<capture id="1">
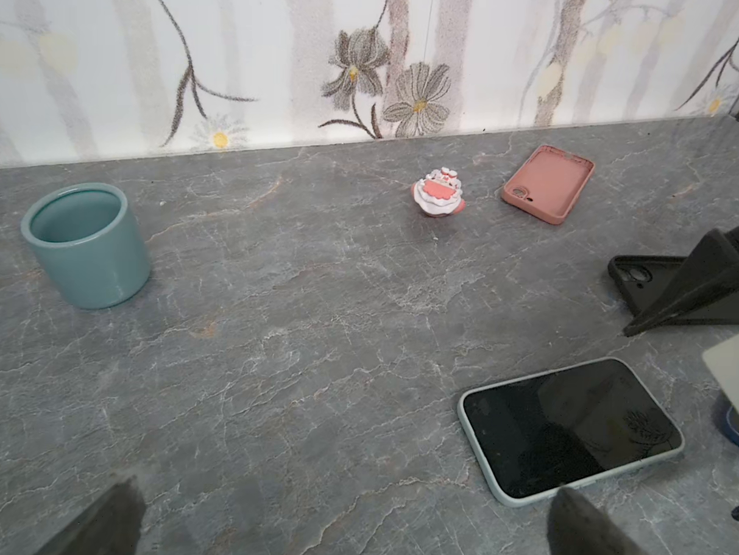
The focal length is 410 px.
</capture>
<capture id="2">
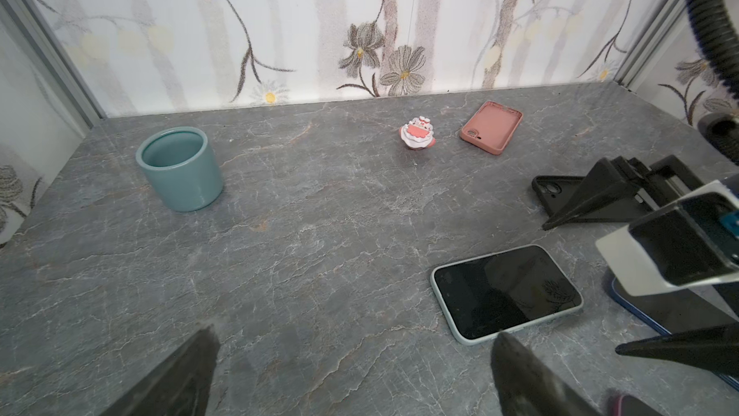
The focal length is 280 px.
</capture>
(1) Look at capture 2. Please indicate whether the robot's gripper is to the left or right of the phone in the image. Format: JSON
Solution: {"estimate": "left"}
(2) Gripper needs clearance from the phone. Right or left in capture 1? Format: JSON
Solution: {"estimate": "left"}
